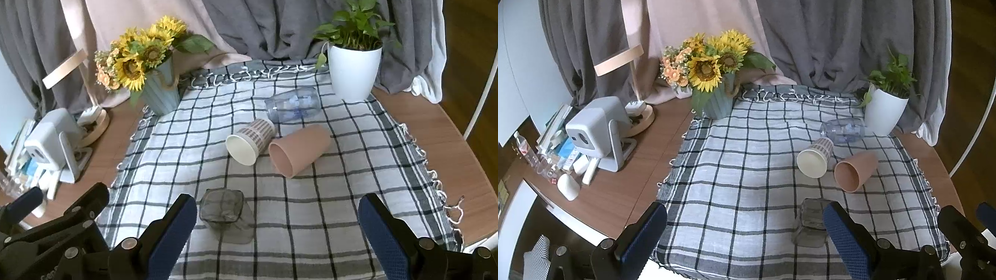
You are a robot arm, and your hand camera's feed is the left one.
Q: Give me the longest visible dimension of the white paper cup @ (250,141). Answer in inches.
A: Approximately 4 in
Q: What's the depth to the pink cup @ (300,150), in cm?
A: Approximately 40 cm
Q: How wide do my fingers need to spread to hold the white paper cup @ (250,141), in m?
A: Approximately 0.06 m
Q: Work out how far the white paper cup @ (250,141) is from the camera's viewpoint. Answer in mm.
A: Approximately 423 mm
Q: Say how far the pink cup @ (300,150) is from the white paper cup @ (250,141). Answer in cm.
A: Approximately 10 cm
